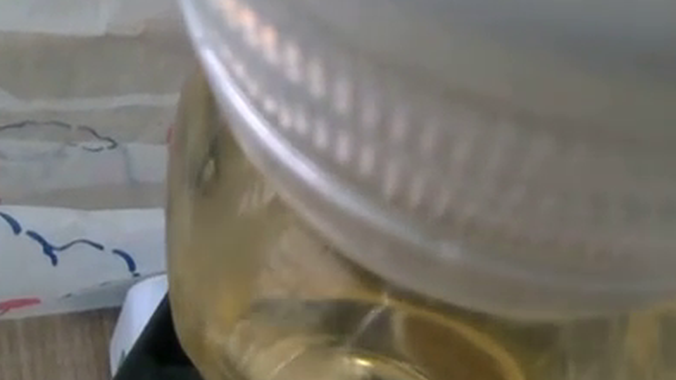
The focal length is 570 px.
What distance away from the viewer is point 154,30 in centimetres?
34.1

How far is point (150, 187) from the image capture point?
0.280 m

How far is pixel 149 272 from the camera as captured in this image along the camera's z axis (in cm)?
18.7

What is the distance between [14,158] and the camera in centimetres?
26.2

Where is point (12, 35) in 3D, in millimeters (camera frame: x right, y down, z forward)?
(-167, -79, 298)

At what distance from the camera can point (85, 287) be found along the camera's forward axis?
7.58 inches

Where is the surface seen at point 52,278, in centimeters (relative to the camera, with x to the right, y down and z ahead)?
(-9.1, 2.9, 18.1)

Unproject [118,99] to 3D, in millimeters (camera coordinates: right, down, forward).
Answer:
(-117, -48, 308)

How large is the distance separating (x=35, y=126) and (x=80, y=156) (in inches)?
1.05

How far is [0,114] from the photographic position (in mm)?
276

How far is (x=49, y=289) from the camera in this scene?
7.35 inches

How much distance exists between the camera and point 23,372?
0.204 m

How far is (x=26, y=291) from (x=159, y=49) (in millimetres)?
192

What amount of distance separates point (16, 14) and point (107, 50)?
0.047 metres

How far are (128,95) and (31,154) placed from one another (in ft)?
0.206

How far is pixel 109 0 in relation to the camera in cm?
32.4

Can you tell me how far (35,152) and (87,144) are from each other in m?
0.023

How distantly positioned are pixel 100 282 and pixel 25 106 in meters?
0.143
